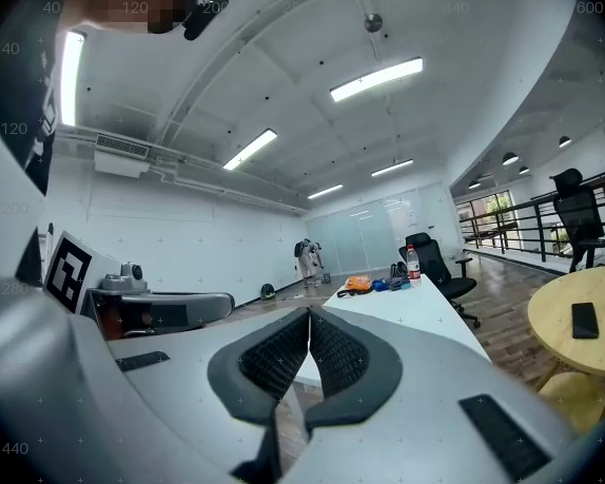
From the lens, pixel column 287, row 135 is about 3.2 meters away.
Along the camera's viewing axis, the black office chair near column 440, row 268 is 1.5 meters out.
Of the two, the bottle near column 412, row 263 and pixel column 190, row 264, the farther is pixel column 190, row 264.
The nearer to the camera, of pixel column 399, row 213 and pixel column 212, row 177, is pixel column 212, row 177.
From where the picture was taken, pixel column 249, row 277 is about 4.1 meters away.
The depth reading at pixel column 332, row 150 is 4.0 meters.
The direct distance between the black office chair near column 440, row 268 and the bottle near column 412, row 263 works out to 1.2 meters.
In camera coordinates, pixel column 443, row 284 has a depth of 1.4 meters.
